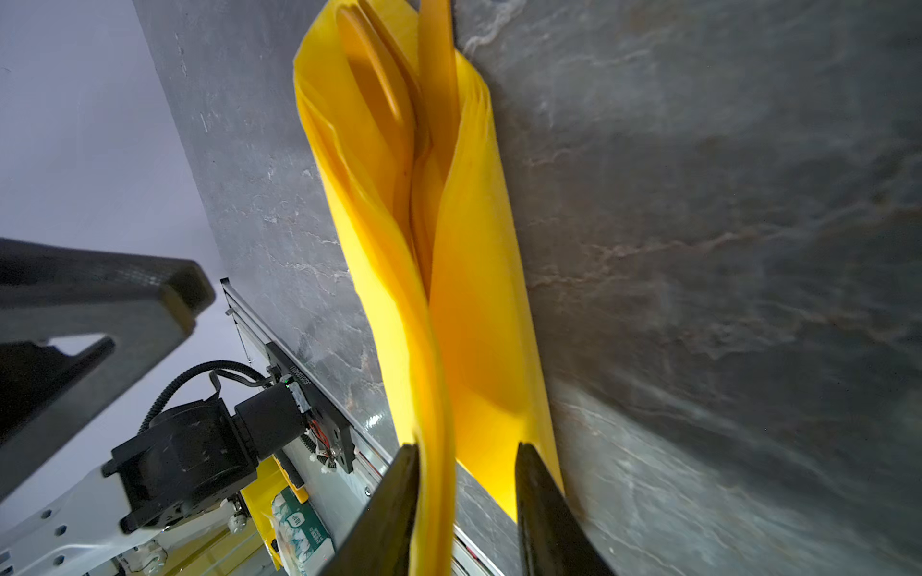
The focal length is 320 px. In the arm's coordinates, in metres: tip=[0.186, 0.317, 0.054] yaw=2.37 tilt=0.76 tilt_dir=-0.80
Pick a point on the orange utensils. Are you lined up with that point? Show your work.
Orange utensils: at (380, 75)
Spot straight below the gripper: (508, 414)
Gap right in the picture ≈ -0.055 m
Gap up in the picture ≈ 0.096 m
Picture right, in the arm's axes = (cos(yaw), sin(yaw)) = (cos(2.37), sin(2.37)) = (-0.717, 0.697)
Picture up, in the arm's axes = (-sin(yaw), cos(yaw)) = (-0.697, -0.717)
Move = gap right × picture right + gap up × picture up = -0.055 × (-0.717, 0.697) + 0.096 × (-0.697, -0.717) = (-0.027, -0.107) m
New position = tip + move = (0.186, 0.317) + (-0.027, -0.107) = (0.159, 0.210) m
Length of the move = √((-0.027)² + (-0.107)²) = 0.110 m
Lined up (within 0.02 m)? 0.110 ≥ 0.02, so no
